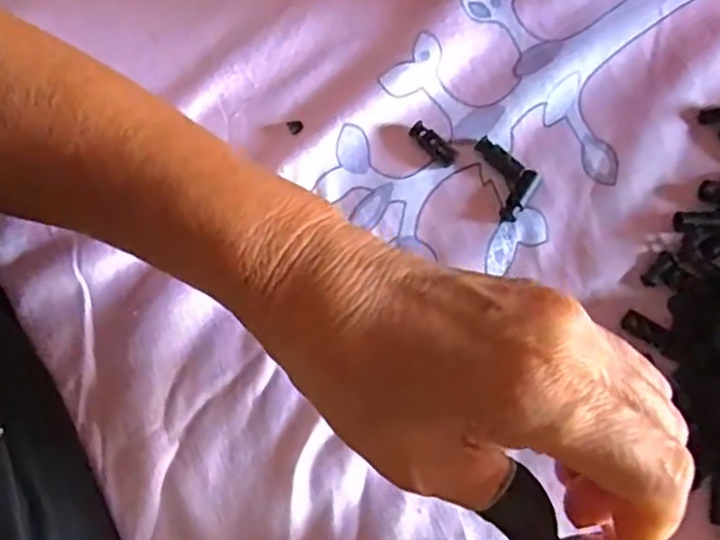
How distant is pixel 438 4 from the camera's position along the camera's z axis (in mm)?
331

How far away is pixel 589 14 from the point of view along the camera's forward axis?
1.098 feet

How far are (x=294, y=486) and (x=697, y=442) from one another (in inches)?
6.50

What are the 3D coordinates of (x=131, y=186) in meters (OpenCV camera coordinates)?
(-0.075, -0.027, 0.224)

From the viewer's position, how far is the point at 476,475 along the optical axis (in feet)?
0.702

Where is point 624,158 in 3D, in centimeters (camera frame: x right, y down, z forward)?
(12.1, -5.1, 32.0)

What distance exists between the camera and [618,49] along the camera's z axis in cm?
33.2

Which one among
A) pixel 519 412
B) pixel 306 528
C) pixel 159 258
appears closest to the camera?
pixel 519 412

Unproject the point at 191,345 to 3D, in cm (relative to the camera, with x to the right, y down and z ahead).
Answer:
(-7.4, 3.3, 29.9)

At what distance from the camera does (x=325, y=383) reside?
203 millimetres

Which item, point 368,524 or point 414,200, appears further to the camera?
point 414,200

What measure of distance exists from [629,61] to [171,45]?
0.716ft

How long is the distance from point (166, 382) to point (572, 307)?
0.177 meters

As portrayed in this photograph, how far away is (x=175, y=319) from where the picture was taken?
11.83 inches

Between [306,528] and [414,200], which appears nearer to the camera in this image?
[306,528]

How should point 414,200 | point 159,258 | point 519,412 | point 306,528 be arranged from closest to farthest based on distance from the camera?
point 519,412
point 159,258
point 306,528
point 414,200

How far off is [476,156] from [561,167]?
39mm

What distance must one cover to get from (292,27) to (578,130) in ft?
0.473

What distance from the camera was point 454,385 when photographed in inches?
7.44

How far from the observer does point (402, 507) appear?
286 mm

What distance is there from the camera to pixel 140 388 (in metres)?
0.293

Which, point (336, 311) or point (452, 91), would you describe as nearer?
point (336, 311)

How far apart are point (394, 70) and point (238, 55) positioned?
0.075 m
